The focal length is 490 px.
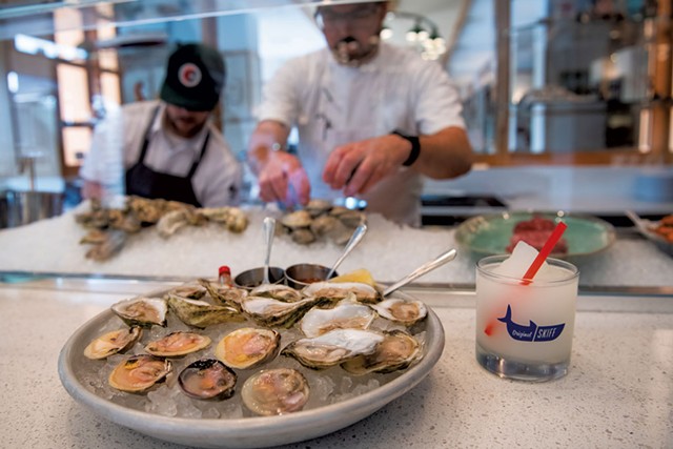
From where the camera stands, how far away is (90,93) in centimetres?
184

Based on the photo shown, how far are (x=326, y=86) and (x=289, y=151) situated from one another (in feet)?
0.71

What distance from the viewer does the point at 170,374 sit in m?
0.43

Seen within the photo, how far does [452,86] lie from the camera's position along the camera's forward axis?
134cm

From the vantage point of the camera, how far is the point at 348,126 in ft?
4.46

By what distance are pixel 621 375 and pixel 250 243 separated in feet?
2.21

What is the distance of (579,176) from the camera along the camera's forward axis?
2.41m

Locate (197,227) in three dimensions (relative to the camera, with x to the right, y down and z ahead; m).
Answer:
(-0.30, 0.01, 1.05)

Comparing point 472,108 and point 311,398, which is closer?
point 311,398

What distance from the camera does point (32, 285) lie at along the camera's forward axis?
904mm

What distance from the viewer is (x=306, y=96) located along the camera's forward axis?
4.55 feet

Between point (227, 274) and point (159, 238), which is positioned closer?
point (227, 274)

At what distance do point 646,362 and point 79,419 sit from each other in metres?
0.61

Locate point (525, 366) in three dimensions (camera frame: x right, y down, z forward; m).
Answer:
(0.20, 0.15, 0.52)

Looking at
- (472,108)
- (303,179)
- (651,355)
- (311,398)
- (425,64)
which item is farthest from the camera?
(472,108)

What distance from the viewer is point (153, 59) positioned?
176cm

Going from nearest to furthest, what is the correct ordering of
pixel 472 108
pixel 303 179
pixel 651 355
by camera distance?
1. pixel 651 355
2. pixel 303 179
3. pixel 472 108

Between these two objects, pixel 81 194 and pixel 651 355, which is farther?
pixel 81 194

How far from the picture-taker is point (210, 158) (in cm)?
172

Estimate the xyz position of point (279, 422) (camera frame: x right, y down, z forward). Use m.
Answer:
(-0.04, 0.15, 0.37)

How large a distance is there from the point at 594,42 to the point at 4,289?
2.50 m

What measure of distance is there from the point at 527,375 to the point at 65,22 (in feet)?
3.62

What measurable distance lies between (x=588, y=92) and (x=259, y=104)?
64.8 inches
